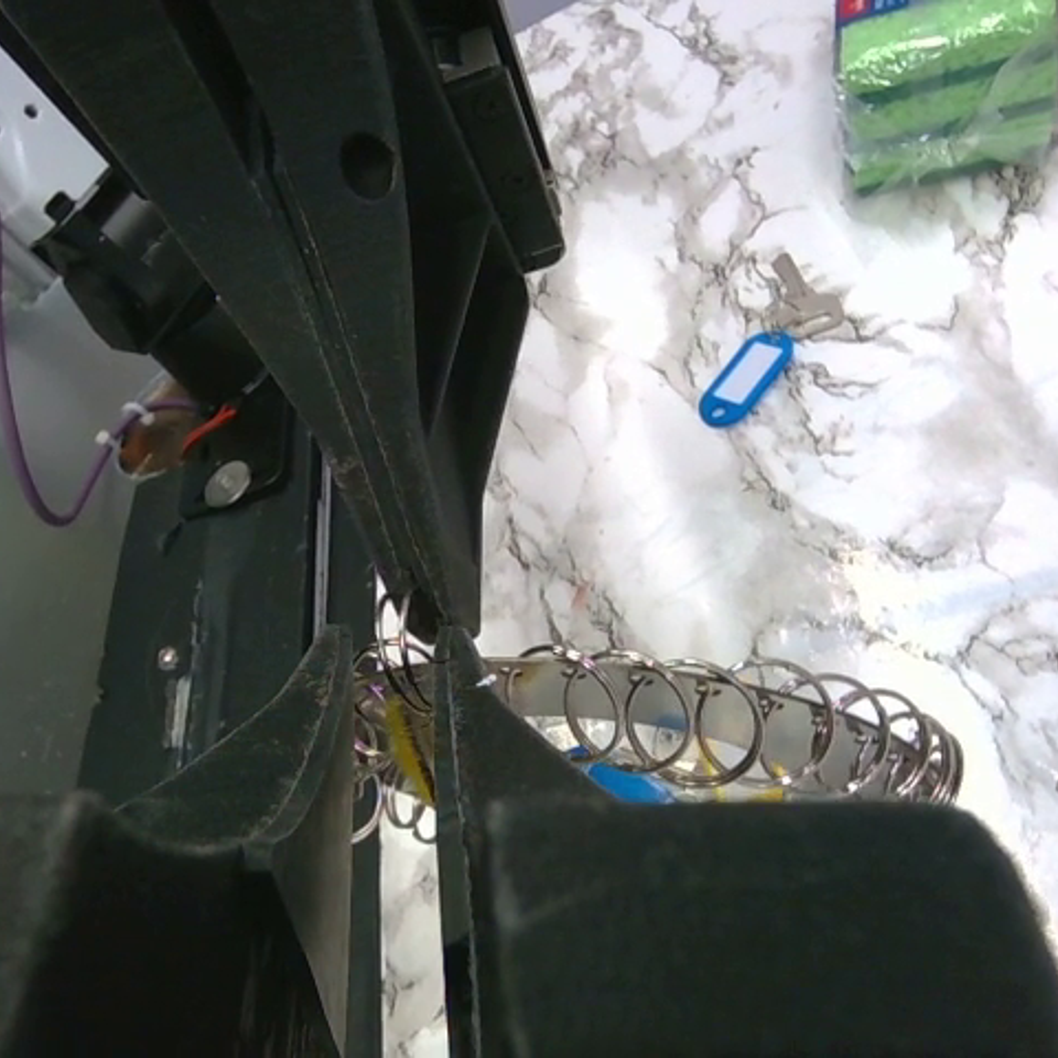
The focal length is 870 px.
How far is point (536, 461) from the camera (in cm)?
38.5
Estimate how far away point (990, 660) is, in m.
0.257
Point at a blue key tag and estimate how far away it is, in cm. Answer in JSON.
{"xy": [765, 353], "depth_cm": 35.1}
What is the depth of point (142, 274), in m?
0.416
